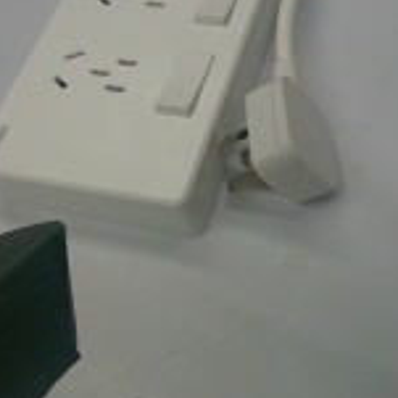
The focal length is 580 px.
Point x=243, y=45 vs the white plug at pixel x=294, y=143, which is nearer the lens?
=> That would be the white plug at pixel x=294, y=143.
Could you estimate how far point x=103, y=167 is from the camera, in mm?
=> Depth: 205 millimetres.
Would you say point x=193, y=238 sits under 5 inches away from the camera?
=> no
